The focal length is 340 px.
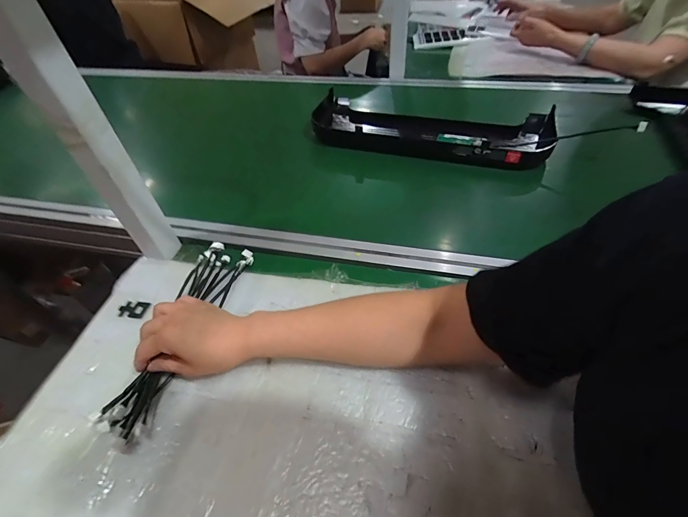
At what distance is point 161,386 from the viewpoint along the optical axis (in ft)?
1.24

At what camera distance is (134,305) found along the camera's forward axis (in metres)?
0.46

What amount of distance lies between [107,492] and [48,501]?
5.3 cm

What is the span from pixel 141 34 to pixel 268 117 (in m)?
1.33

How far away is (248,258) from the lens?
49.1 cm

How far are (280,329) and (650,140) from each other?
0.69 m

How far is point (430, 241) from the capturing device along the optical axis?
2.302ft

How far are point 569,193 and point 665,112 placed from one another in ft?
1.08

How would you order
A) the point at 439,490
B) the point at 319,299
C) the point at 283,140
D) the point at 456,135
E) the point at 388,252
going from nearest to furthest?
the point at 439,490, the point at 319,299, the point at 388,252, the point at 456,135, the point at 283,140

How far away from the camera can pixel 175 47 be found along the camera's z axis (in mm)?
1753

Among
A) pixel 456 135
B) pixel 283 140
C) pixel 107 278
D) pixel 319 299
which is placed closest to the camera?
pixel 319 299

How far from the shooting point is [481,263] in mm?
479

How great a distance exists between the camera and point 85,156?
0.39 m

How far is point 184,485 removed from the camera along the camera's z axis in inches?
12.27

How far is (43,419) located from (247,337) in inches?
9.62

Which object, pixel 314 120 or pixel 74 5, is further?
pixel 74 5

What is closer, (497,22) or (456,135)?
(456,135)

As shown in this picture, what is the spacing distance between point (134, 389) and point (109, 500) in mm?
99

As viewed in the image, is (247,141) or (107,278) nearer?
(247,141)

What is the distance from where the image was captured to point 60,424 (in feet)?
1.18

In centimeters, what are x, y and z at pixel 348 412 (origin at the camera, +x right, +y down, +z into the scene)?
(0.5, 15.9, 34.9)

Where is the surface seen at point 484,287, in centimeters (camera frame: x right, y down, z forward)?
(12.7, 2.6, 30.5)

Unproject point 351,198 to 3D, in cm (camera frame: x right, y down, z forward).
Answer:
(1.5, -12.3, 69.4)
